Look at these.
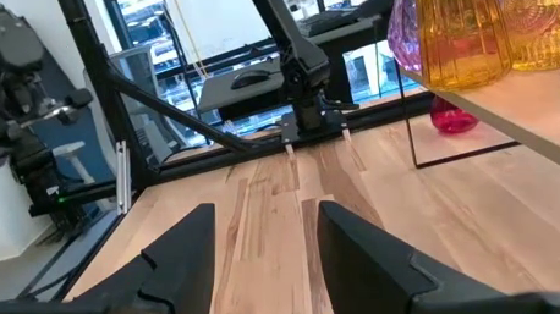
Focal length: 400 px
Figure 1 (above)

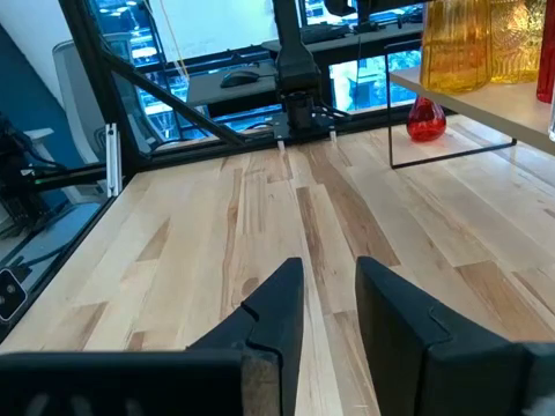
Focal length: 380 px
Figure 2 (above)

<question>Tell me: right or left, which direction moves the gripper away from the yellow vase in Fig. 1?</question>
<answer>left</answer>
